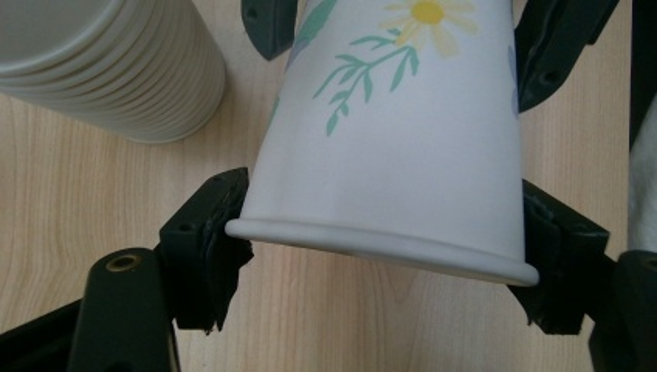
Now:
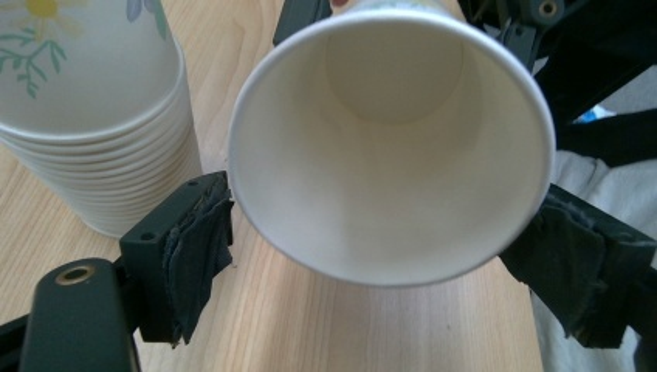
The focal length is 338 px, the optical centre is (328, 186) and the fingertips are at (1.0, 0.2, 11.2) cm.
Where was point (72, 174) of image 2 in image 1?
[78, 98]
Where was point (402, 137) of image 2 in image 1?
out of view
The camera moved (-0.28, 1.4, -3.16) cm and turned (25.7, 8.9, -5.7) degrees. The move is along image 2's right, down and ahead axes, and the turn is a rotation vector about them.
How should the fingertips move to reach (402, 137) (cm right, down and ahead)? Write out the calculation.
Match in image 1: out of view, so can't triangulate
Estimated depth ≈ 11.6 cm
Right of the camera = (x - centre x) * depth / focal length = (402 - 328) * 11.6 / 338 = 2.5 cm
Down from the camera = (y - centre y) * depth / focal length = (137 - 186) * 11.6 / 338 = -1.7 cm
From the fingertips = (right, down, depth) - fingertips = (2.5, -1.7, 11.6) - (1.0, 0.2, 11.2) = (1.5, -1.9, 0.4) cm
Is that point where the fingertips would close? maybe
